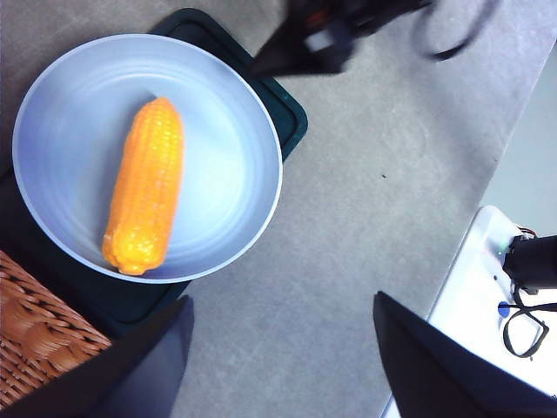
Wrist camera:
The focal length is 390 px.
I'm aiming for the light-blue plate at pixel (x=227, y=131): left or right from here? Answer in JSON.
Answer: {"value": "left"}
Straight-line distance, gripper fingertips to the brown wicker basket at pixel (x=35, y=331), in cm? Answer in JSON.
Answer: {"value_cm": 21.4}
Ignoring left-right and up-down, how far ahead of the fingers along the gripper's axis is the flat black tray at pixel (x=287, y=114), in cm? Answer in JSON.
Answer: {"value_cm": 30.5}
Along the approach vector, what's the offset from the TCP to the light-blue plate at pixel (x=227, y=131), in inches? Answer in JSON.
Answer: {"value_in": 10.5}
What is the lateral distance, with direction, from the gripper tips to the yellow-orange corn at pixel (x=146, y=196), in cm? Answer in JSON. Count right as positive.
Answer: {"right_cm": -10.0}
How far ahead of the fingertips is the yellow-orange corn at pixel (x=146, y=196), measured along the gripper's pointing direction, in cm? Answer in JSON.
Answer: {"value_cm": 16.3}
